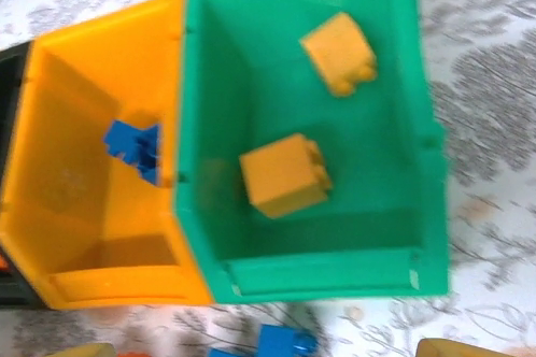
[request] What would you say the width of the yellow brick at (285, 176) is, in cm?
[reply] ~4.7 centimeters
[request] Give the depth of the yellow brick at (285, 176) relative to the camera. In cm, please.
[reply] ~23.3 centimeters
